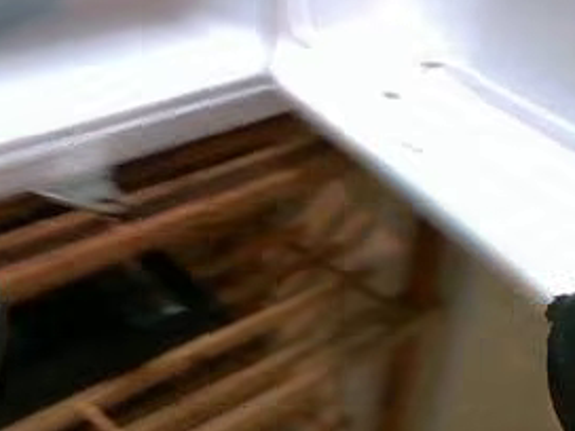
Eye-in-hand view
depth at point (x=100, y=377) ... 59.2 cm
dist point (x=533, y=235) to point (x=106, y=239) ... 21.4 cm
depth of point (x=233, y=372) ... 68.3 cm
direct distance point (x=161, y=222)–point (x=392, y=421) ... 44.4 cm
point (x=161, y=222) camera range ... 46.8 cm
